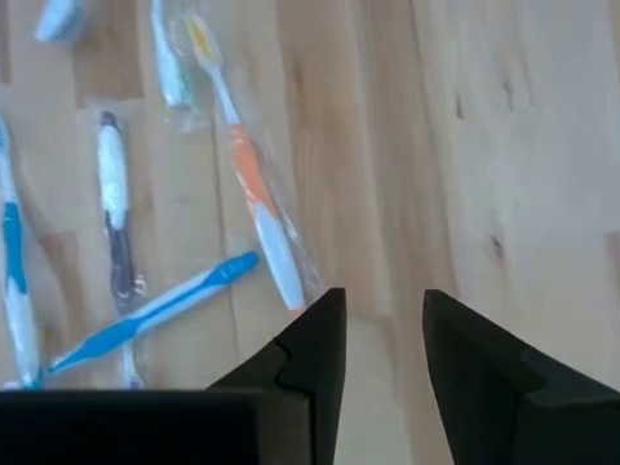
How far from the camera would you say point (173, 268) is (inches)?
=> 9.8 in.
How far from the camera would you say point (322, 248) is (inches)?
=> 9.0 in.
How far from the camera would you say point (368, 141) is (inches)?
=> 9.0 in.
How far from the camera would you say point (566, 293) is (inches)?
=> 7.8 in.
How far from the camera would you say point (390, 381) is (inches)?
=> 8.5 in.
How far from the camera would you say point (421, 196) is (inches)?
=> 8.6 in.
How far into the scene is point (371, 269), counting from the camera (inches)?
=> 8.8 in.
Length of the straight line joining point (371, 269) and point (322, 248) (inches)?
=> 1.1 in.
